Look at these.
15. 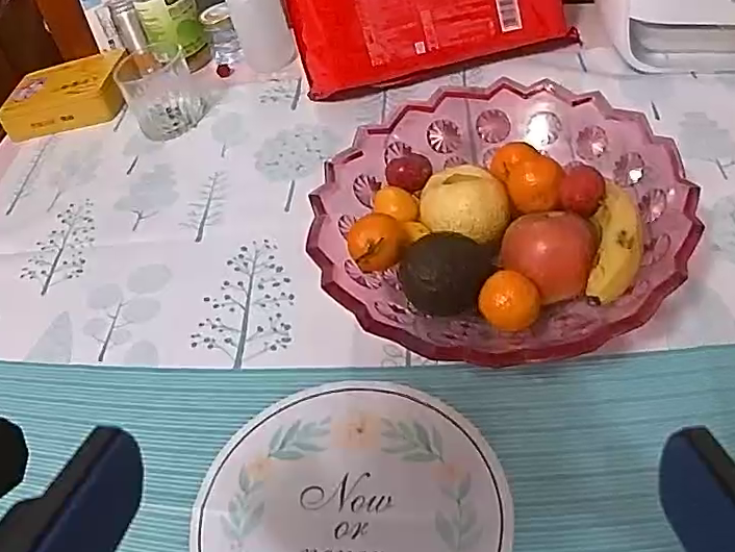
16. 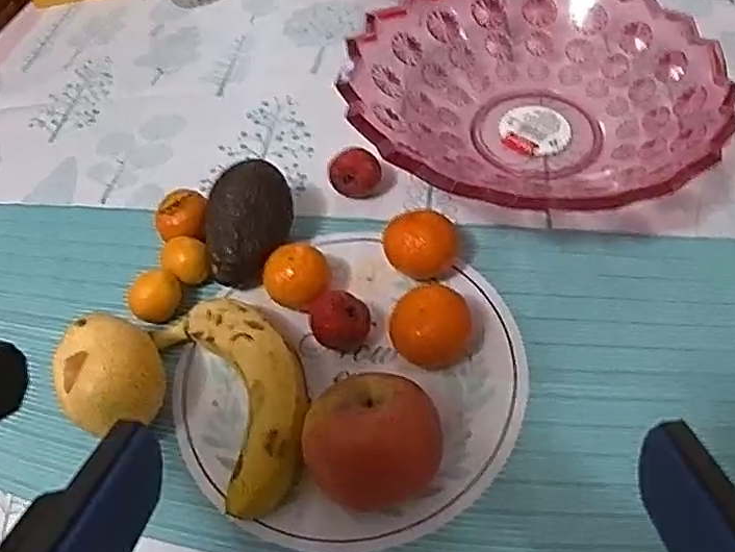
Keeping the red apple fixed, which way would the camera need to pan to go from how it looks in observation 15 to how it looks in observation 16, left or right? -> right
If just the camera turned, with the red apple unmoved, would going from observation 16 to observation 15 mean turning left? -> yes
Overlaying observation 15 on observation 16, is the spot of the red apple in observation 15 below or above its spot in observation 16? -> above
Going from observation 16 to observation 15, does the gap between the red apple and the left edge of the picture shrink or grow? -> grow
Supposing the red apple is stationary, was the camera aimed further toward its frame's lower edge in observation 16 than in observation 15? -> no
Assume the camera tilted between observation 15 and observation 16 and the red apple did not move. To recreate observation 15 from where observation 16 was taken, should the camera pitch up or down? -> down
